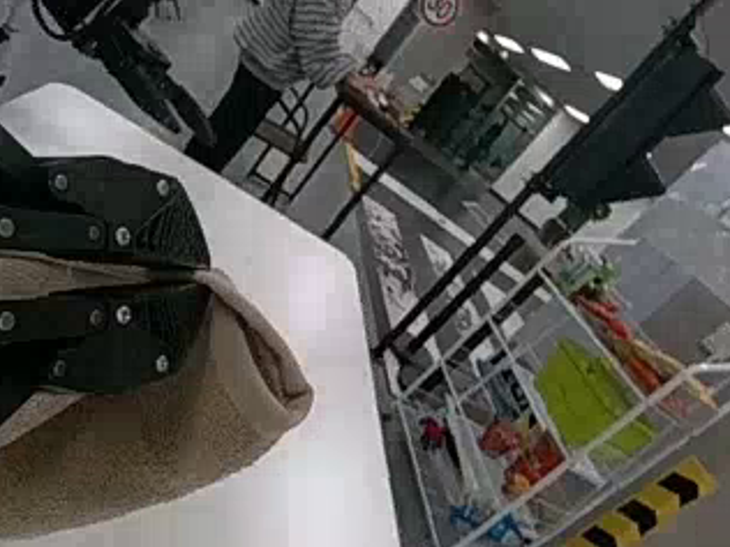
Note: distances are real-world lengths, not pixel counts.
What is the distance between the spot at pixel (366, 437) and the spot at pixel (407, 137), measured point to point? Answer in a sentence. As the crow flies, the spot at pixel (366, 437) to the spot at pixel (407, 137) is 1.58 meters.
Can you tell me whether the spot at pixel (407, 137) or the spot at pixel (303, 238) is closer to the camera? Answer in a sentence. Between the spot at pixel (407, 137) and the spot at pixel (303, 238), the one that comes first in depth is the spot at pixel (303, 238).
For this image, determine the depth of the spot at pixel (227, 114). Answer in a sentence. The spot at pixel (227, 114) has a depth from the camera of 2.19 meters.
